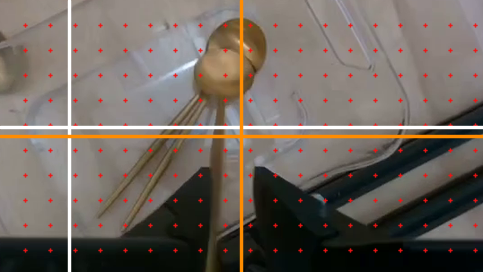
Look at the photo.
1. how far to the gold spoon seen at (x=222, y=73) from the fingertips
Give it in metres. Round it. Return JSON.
{"result_m": 0.14}
